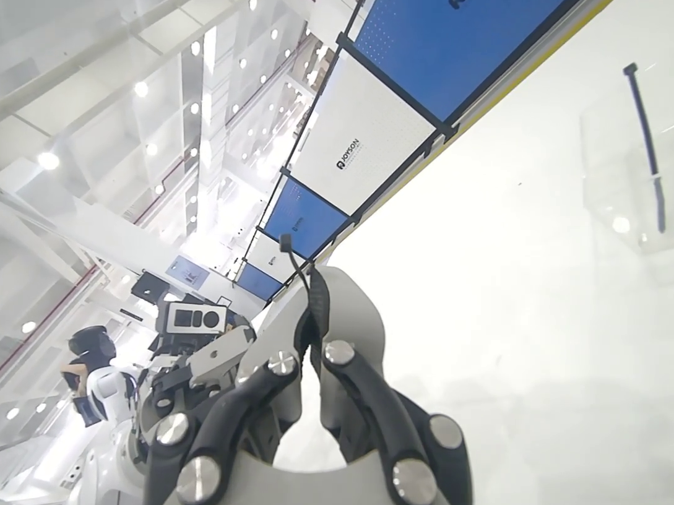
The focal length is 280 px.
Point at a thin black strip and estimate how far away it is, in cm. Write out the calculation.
Location: (344, 40)
Edge pixels: (338, 38), (446, 133)
Apparent span = √((446 − 338)² + (133 − 38)²) = 144 px
Real span ≈ 107.4 cm
Depth = focal length × real span / apparent span = 280 × 107.4 / 144 = 208.8 cm
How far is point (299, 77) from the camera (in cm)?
760.8
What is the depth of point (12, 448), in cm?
664.7
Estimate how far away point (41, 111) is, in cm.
484.2
